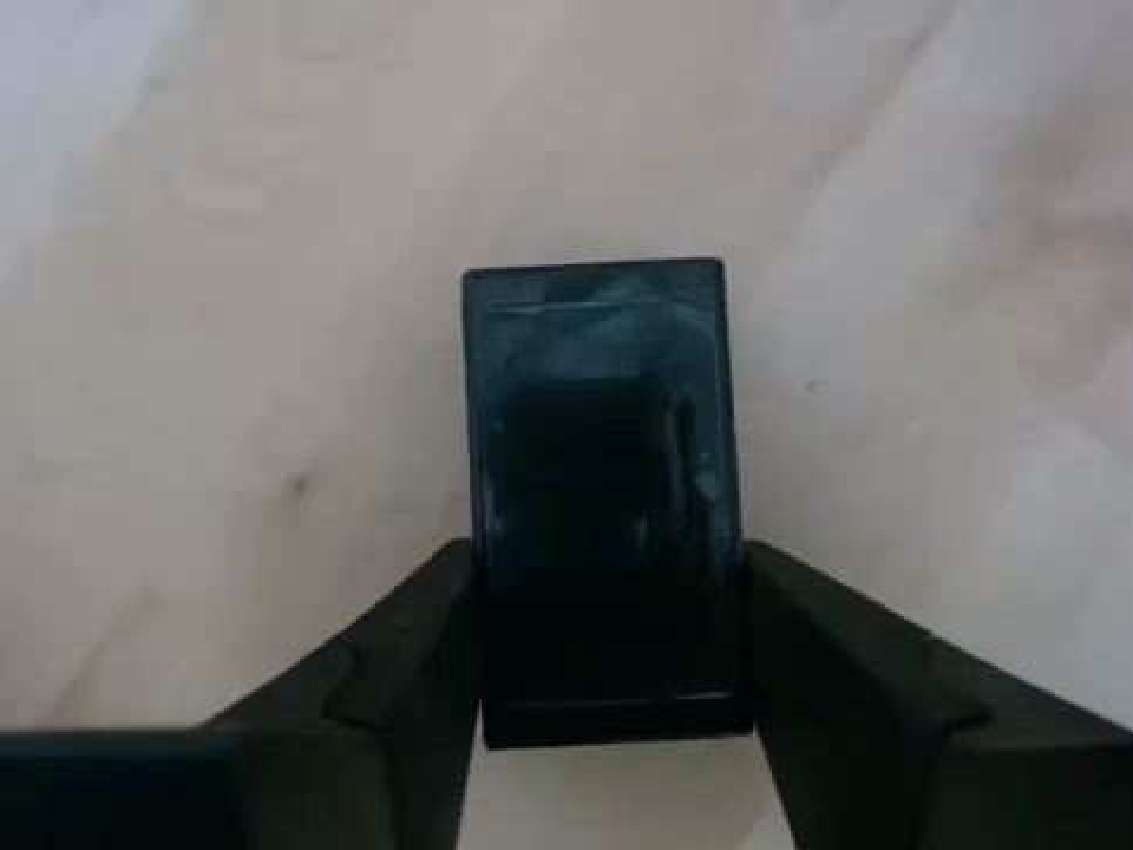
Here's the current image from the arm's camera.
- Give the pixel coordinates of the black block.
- <598, 475>
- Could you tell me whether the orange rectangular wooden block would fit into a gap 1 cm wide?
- No orange rectangular wooden block in view, so I can't say.
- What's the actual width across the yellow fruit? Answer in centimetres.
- I don't see any yellow fruit in this image.
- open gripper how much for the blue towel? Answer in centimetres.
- No blue towel in view, so I can't say.
